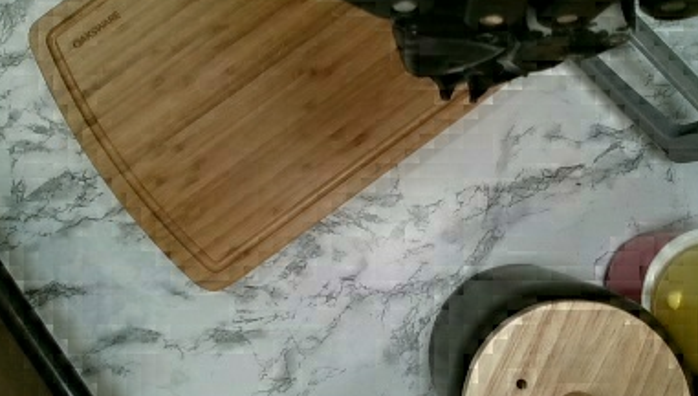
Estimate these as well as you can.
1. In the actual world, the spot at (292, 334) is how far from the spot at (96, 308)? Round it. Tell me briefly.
18 cm or so.
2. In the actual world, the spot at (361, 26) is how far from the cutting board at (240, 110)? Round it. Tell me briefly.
13 cm or so.
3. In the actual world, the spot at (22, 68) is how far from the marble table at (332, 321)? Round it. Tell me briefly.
37 cm or so.
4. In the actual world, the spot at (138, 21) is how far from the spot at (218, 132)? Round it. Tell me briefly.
13 cm or so.
